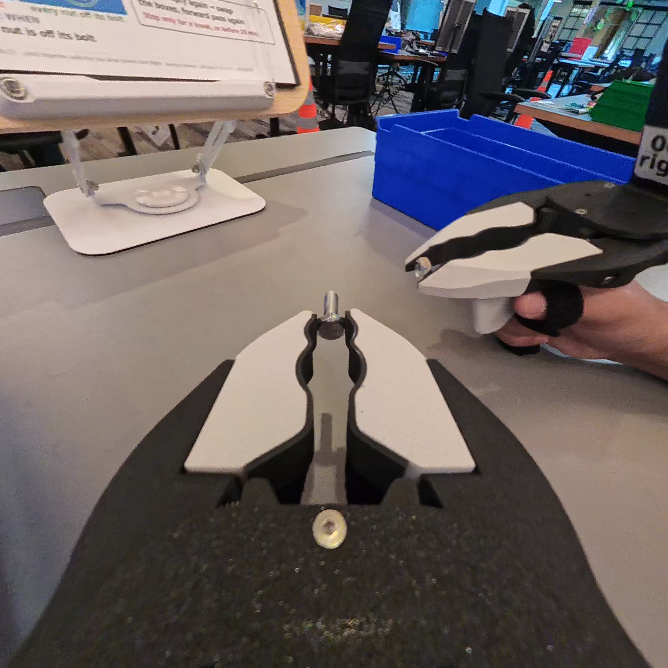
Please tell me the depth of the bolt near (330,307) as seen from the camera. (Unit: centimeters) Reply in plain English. The bolt near (330,307) has a depth from the camera of 14.1 cm.
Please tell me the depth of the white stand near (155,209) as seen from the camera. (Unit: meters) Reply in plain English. In this image, the depth of the white stand near (155,209) is roughly 0.339 m.
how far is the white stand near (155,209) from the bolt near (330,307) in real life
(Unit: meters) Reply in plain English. The segment joining the bolt near (330,307) and the white stand near (155,209) has a length of 0.322 m.
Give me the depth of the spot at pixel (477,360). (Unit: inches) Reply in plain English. From the lens, the spot at pixel (477,360) is about 9.6 in away.
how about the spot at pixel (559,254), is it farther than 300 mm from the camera no
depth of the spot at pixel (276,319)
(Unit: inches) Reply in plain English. Seen from the camera, the spot at pixel (276,319) lies at a depth of 9.9 in.
